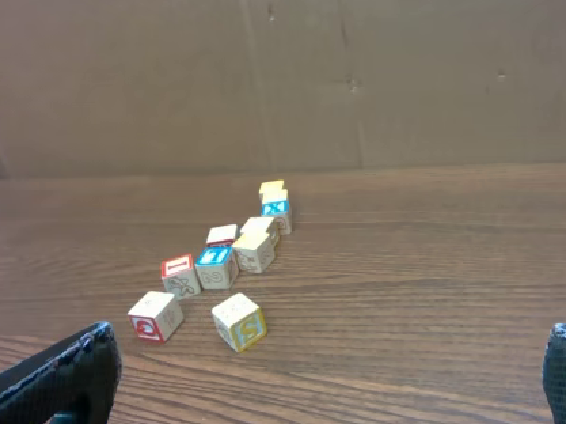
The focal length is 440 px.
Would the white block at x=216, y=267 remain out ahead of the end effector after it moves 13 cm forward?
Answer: yes
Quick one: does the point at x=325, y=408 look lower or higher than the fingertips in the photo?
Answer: lower
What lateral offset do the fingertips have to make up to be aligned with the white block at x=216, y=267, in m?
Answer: 0.110 to the left
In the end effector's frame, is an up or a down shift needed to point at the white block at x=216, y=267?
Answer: down
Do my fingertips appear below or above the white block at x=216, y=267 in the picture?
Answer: below
